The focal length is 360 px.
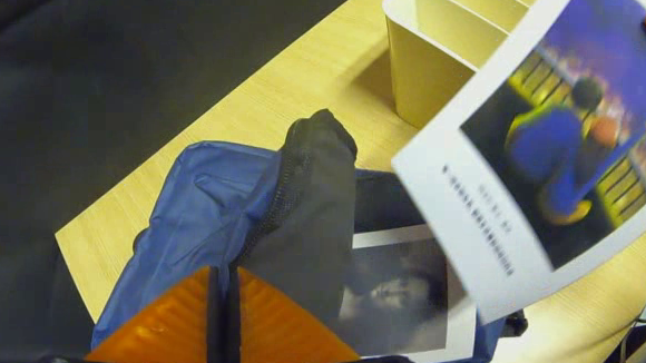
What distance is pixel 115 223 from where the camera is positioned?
0.469 meters

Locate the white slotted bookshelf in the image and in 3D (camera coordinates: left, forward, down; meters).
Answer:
(447, 21), at (-0.172, 0.392, -0.212)

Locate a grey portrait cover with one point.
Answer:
[397,294]

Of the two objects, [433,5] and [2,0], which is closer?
[2,0]

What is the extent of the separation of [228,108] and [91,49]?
0.271 m

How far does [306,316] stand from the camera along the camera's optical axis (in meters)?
0.110

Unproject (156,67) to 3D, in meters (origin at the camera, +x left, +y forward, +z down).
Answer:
(0.208, 0.394, -0.165)

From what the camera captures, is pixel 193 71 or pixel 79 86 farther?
pixel 193 71

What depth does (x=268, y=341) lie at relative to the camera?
94 mm

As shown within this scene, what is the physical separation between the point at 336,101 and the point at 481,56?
0.779ft

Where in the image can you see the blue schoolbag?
(196,222)

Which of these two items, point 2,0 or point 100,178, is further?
point 100,178

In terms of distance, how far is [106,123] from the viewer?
1.280 ft

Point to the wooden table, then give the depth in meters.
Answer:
(302,77), 0.570 meters

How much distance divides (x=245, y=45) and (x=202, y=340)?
1.705 feet

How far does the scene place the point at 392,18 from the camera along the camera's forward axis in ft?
1.138

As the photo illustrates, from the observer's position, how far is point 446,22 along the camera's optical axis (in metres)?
0.395

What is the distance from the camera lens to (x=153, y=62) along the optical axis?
0.386 meters

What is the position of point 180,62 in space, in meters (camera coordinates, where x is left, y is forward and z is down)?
(0.186, 0.425, -0.181)

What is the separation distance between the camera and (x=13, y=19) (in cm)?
19.8

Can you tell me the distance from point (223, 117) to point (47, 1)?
0.349m
